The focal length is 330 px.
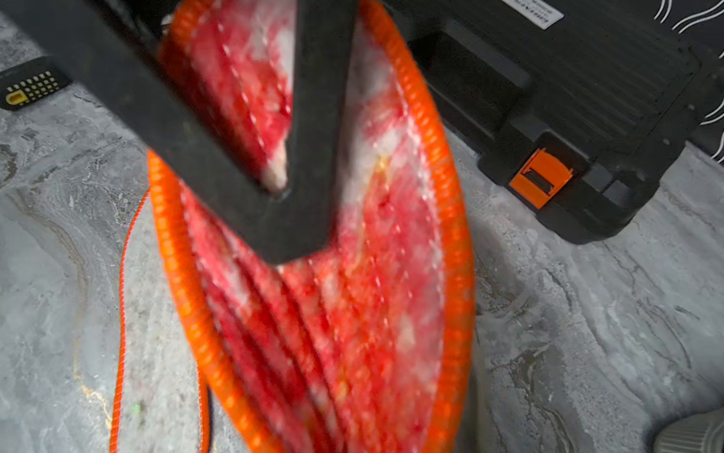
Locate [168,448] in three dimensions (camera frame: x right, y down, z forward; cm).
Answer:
(-12.5, 13.4, 20.9)

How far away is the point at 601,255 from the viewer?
0.335 metres

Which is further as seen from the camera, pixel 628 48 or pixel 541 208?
pixel 628 48

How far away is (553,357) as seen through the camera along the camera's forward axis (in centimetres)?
27.7

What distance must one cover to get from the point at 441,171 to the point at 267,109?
3.8cm

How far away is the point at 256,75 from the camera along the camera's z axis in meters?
0.069

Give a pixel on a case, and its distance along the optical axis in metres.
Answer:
[567,75], 0.328 metres

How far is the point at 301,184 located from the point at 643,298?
38.6 cm

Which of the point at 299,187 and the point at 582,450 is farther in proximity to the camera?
the point at 582,450

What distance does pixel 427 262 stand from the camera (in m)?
0.071

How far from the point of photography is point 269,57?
0.069m

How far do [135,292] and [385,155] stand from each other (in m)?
0.258

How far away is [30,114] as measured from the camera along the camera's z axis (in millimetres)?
312

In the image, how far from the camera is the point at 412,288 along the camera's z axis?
0.072 metres

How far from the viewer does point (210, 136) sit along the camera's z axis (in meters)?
0.060

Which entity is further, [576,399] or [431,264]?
[576,399]

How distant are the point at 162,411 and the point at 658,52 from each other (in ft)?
1.906

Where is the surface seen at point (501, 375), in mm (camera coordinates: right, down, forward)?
(112, 111, 264)
